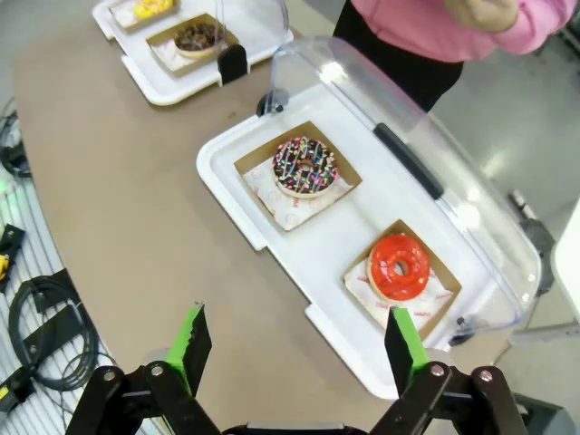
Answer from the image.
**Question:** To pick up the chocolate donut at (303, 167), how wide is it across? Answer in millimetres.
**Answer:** 90

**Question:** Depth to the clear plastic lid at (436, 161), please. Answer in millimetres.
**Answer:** 299

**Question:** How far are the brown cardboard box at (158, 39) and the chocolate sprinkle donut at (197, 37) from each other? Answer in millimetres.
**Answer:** 83

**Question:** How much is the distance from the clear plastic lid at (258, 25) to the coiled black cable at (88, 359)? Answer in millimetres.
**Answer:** 742

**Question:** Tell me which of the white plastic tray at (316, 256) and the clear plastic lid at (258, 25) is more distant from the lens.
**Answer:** clear plastic lid

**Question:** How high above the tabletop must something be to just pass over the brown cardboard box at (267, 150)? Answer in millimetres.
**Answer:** 25

